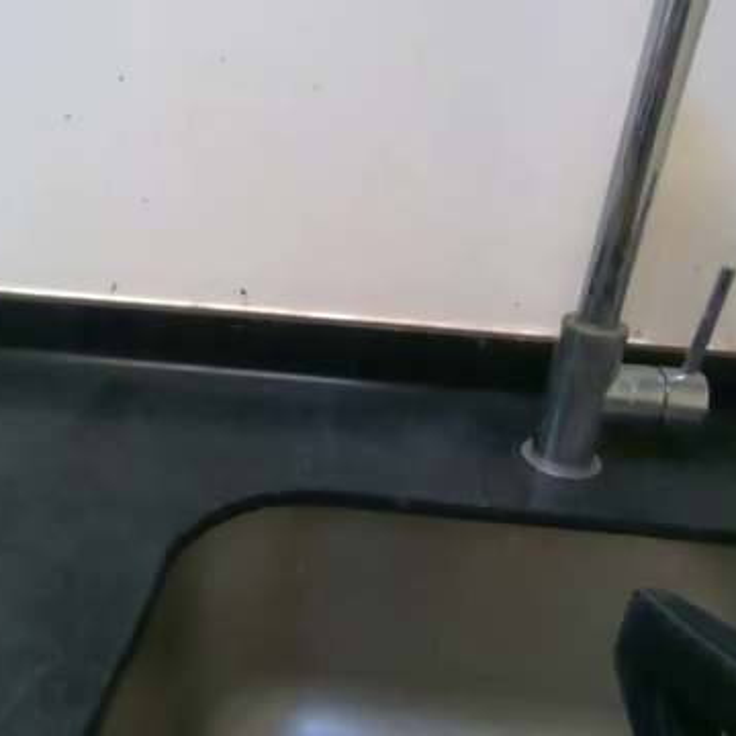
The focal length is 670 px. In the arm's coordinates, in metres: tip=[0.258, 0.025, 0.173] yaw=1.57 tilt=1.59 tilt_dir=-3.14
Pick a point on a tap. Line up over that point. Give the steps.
Tap: pixel (598, 389)
Going straight down, the gripper lands: below the picture
Gap right in the picture ≈ 0.169 m
Gap up in the picture ≈ 0.271 m
Picture right, in the arm's axes = (cos(yaw), sin(yaw)) = (cos(1.57), sin(1.57)) = (0.001, 1.000)
Picture up, in the arm's axes = (-sin(yaw), cos(yaw)) = (-1.000, 0.001)
Move = gap right × picture right + gap up × picture up = 0.169 × (0.001, 1.000) + 0.271 × (-1.000, 0.001) = (-0.271, 0.169) m
Goal = tip + move = (0.258, 0.025) + (-0.271, 0.169) = (-0.013, 0.194) m
Length of the move = √((-0.271)² + 0.169²) = 0.319 m
Lined up before moving (within 0.02 m)? 0.319 ≥ 0.02, so no
